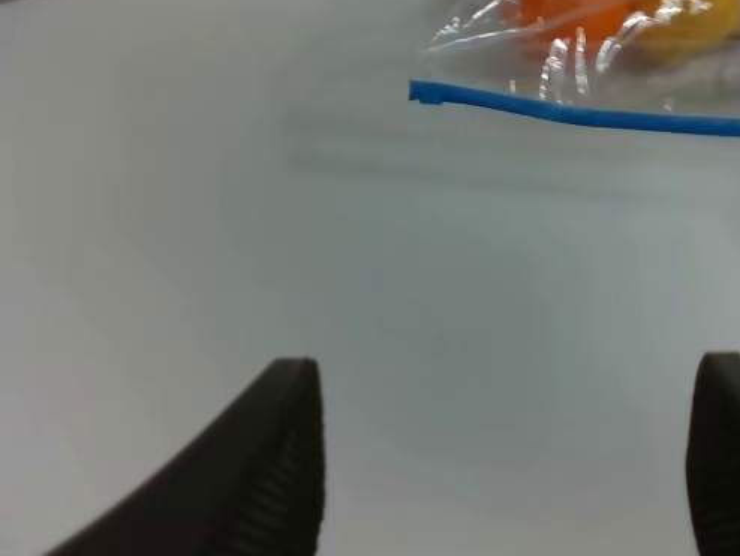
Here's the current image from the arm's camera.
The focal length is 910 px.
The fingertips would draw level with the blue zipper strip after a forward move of 31.9 cm.
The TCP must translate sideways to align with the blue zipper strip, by 3.0 cm to the left.
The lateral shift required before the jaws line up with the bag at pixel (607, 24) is 6.9 cm to the right.
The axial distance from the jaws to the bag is 42.6 cm.
